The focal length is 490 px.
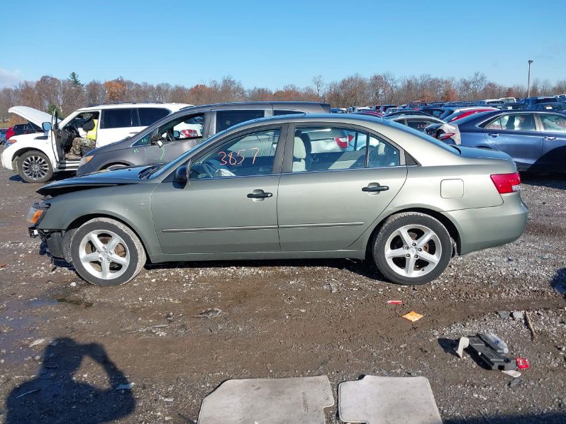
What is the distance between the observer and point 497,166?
487 cm

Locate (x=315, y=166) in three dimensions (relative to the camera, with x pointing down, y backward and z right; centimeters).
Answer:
(-45, -491, 33)

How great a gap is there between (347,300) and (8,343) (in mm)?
2951

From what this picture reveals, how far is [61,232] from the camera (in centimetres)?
524

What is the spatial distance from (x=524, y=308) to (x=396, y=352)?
1.45 m

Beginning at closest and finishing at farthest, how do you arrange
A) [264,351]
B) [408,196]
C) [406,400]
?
1. [406,400]
2. [264,351]
3. [408,196]

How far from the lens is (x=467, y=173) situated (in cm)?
477

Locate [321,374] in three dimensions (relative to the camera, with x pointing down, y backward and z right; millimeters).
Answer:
(1137, -3442, 270)

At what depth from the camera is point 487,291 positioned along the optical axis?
187 inches

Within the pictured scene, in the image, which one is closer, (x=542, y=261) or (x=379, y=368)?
(x=379, y=368)

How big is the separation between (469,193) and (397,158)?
769 millimetres

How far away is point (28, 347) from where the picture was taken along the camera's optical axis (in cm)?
404

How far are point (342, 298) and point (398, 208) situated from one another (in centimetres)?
101

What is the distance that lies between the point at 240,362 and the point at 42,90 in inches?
2625

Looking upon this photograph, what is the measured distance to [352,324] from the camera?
4.19m

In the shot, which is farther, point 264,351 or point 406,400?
point 264,351

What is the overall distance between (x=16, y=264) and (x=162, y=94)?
56441 millimetres

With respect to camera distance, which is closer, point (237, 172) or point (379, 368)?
point (379, 368)

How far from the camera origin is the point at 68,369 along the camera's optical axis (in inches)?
144

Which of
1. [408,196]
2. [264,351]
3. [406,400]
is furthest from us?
[408,196]

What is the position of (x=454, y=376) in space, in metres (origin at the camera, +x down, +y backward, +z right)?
(1.12, -3.34, 1.16)

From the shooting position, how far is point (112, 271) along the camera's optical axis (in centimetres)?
525

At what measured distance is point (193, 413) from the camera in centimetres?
307
